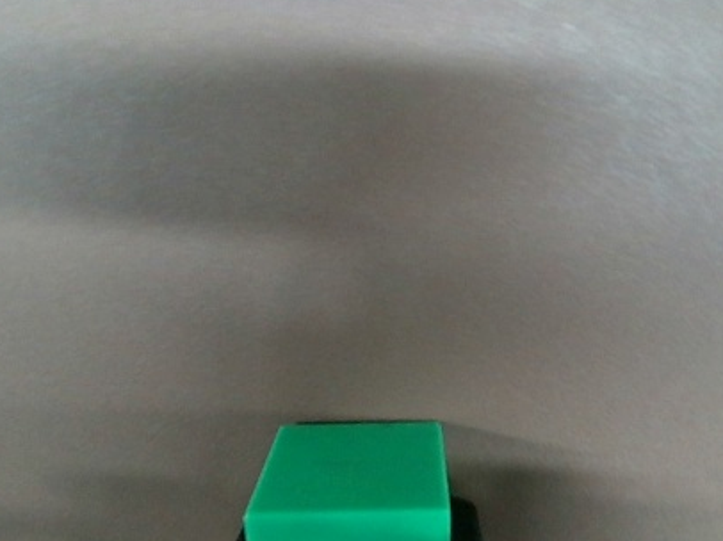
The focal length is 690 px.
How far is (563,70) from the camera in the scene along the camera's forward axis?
126mm

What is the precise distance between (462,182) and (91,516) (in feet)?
0.377

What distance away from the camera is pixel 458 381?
143 millimetres

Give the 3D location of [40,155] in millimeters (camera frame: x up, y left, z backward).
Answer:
(23, 65, -144)

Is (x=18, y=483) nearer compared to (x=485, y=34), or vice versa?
(x=485, y=34)

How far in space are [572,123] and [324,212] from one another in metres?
0.051

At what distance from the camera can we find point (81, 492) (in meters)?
0.162

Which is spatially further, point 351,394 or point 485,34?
point 351,394

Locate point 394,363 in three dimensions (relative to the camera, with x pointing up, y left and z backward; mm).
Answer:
(-20, -7, -145)

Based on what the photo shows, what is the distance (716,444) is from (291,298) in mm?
94

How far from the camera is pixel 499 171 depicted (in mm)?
132

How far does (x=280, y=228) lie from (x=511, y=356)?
0.054 meters

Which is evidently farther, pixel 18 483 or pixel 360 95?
pixel 18 483

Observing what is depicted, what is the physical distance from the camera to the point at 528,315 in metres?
0.138

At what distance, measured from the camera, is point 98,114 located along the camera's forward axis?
0.461 feet

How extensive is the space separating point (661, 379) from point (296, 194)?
0.083 meters

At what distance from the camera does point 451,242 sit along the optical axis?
13.7cm

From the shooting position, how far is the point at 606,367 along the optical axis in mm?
138

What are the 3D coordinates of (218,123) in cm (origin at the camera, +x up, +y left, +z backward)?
(2.9, 2.8, -13.8)

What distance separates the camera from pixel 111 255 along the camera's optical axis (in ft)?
0.482

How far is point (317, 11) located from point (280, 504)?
0.294 ft
